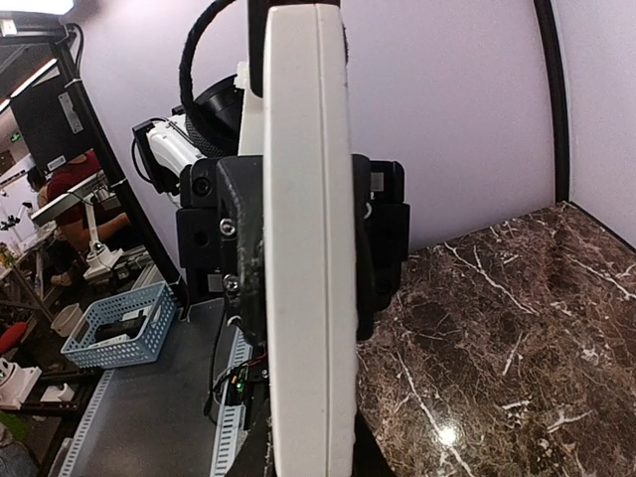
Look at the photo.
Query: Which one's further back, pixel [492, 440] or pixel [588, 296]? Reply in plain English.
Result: Pixel [588, 296], I'd say.
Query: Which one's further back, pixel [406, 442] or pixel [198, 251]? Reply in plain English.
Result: Pixel [198, 251], I'd say.
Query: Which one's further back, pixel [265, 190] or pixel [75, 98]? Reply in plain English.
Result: Pixel [75, 98], I'd say.
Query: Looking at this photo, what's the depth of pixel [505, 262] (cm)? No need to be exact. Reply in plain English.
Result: It's 59 centimetres away.
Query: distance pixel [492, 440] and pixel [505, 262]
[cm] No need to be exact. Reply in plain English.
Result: I'd say 37 centimetres.
